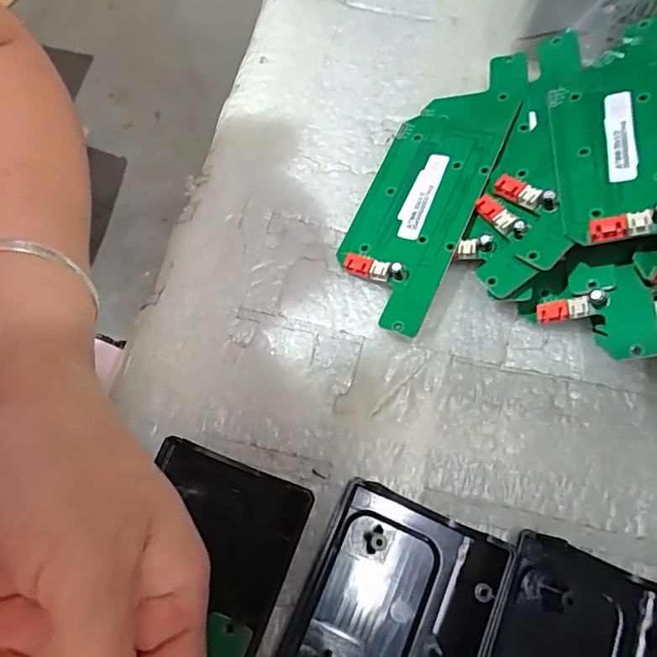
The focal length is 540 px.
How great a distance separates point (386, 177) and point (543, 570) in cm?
19.2

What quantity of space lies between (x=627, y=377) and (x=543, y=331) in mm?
41

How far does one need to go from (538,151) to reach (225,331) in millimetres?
169

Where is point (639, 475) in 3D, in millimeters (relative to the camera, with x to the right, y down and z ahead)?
(134, 63, 231)

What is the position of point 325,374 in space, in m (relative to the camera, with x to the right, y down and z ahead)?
(-0.001, 0.021, 0.247)

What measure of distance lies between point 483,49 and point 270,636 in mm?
308

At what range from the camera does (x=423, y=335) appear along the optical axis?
0.823ft

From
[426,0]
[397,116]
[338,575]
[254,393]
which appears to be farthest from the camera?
[426,0]

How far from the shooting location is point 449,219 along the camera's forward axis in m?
0.255

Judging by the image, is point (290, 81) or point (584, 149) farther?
point (290, 81)

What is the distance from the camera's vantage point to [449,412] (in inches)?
9.42

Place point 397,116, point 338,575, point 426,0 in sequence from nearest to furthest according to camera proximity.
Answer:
1. point 338,575
2. point 397,116
3. point 426,0

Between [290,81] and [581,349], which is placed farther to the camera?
[290,81]

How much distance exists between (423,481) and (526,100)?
0.638 feet

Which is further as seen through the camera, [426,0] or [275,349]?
[426,0]

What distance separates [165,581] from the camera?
6.20 inches

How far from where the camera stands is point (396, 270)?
24.5 centimetres

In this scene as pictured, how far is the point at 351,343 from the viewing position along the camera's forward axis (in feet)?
0.827

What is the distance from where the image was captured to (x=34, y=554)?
0.454ft

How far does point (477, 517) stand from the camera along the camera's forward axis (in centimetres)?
22.7

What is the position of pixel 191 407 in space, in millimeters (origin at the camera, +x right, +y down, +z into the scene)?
(-61, 36, 241)

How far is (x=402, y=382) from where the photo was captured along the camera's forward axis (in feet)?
0.801

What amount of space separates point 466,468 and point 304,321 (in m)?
0.098
